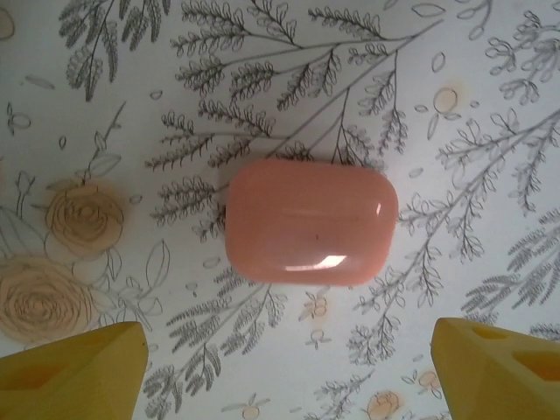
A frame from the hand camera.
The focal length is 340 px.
The spot at (351, 345) to the spot at (281, 262), how far? (in centimetres) Roughly is fine.

7 cm.

Depth check: which is nearer the camera, the spot at (59, 262) or the spot at (351, 345)?

The spot at (59, 262).

Estimate how far from the lens the spot at (84, 80) is. (in centimetres) Roughly is fine.

11 cm.

